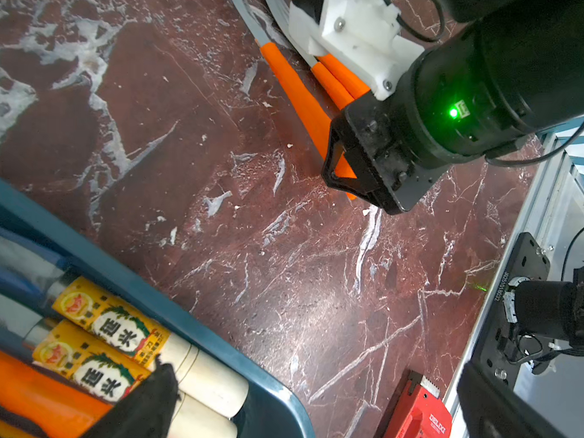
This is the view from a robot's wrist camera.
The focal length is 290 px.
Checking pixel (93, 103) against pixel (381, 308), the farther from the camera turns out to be pixel (381, 308).
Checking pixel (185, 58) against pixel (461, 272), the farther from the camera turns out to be pixel (461, 272).
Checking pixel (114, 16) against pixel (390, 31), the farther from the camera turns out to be pixel (114, 16).
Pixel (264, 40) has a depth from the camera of 272mm.
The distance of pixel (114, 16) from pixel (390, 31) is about 208mm.
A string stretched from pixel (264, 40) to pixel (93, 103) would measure 152mm.
